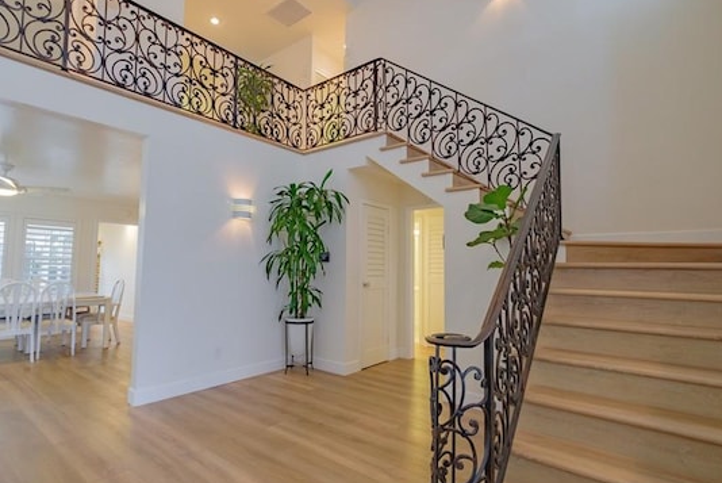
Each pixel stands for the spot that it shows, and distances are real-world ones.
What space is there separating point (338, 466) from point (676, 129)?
14.8 feet

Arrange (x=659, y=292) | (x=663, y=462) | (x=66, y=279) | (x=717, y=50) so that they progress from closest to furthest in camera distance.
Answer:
(x=663, y=462), (x=659, y=292), (x=717, y=50), (x=66, y=279)

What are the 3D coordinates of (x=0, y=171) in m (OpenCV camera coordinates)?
(-5.38, -1.05, 5.04)

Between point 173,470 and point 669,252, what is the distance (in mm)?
4162

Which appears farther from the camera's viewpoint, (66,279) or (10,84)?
(66,279)

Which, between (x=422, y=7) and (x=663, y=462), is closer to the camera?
(x=663, y=462)

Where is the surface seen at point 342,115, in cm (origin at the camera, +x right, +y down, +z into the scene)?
(-28, -177, 514)

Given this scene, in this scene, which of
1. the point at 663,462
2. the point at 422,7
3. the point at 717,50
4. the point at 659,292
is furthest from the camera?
the point at 422,7

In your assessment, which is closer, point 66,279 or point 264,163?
point 264,163

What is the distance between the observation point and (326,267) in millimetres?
4719

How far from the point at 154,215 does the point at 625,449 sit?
3892 millimetres

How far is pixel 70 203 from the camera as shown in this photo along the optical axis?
706cm

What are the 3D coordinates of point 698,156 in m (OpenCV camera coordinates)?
(3.31, -0.83, 3.85)

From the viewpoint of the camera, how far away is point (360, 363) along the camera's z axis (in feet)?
15.5

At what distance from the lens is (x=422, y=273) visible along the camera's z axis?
6.52 meters

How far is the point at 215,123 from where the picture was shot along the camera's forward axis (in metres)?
4.05

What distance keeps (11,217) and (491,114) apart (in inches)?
330

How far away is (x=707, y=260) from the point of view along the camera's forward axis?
3191mm

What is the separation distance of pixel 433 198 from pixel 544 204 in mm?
1451

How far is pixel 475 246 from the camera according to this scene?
3.74 metres

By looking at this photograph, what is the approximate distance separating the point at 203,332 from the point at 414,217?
3.59 m

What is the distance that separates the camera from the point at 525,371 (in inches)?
84.2

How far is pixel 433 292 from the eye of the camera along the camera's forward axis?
6489mm
